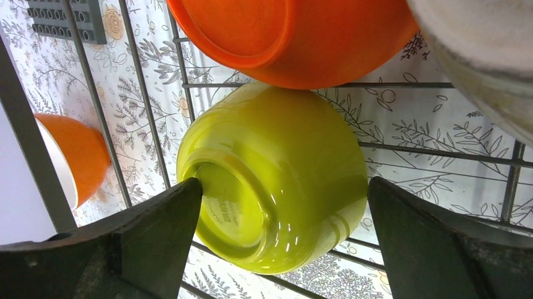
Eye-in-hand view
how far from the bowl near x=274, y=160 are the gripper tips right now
3.3 cm
